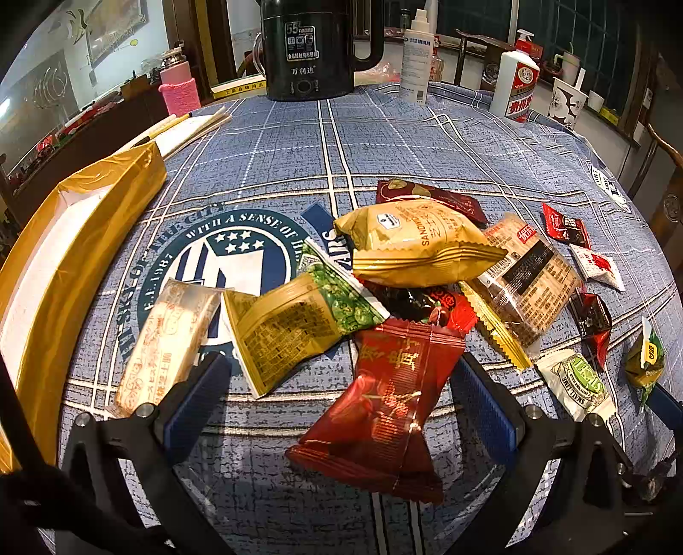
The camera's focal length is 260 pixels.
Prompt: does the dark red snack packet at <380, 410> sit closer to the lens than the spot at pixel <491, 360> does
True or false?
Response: True

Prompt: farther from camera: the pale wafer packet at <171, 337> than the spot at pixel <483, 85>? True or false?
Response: False

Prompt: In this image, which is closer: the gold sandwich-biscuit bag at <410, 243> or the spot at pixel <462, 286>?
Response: The gold sandwich-biscuit bag at <410, 243>

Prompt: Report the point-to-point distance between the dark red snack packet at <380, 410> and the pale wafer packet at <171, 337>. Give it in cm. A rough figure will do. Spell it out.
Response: Ten centimetres

